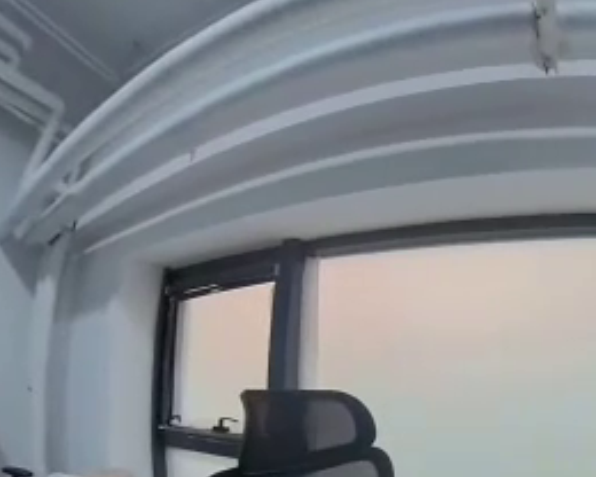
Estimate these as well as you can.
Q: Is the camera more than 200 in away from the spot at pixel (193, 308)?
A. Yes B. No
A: B
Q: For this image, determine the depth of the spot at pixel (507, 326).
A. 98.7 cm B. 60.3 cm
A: A
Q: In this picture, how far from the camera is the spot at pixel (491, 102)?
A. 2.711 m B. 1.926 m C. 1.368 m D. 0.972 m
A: D
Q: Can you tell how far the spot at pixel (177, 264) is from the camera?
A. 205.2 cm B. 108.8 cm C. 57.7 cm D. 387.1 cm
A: A
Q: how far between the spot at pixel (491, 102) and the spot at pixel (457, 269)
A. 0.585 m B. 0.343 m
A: A
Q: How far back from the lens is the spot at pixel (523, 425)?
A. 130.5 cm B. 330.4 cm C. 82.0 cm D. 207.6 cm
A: C
